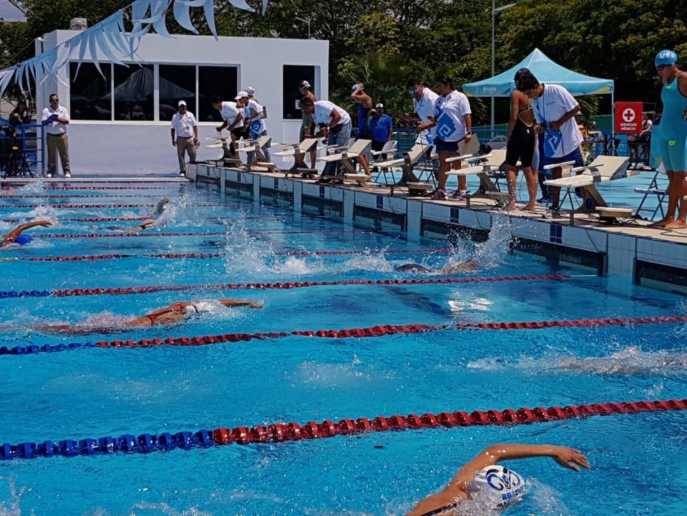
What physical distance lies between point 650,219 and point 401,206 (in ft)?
9.50

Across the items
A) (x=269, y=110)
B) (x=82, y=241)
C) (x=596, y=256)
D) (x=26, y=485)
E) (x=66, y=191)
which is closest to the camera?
(x=26, y=485)

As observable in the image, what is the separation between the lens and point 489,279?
7.89m

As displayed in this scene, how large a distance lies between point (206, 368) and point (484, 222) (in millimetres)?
5054

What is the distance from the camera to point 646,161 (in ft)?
72.3

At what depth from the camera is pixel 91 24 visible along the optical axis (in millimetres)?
41273

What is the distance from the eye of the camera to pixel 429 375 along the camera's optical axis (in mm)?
5110

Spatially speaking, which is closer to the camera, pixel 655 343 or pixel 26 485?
pixel 26 485

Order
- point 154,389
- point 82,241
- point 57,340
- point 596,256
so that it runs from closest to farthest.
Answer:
point 154,389 < point 57,340 < point 596,256 < point 82,241

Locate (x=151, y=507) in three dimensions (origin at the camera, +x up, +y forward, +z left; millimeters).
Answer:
(-881, 3436, 680)

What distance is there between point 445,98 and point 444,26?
110 feet

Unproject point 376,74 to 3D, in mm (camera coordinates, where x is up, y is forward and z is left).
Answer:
(6024, 31747, -1098)

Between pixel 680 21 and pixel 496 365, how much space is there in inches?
1089

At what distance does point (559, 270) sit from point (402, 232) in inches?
122

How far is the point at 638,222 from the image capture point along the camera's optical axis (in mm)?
8573

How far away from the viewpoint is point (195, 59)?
20085 millimetres

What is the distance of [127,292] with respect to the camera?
7254 millimetres

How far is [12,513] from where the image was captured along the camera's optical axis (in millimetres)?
3358

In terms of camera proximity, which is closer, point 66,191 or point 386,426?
point 386,426

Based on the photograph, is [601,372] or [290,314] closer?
[601,372]

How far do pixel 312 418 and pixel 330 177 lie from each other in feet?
32.5

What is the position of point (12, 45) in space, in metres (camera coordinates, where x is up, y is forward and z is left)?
(9.66, 44.34, 15.05)

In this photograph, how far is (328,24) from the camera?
144 ft
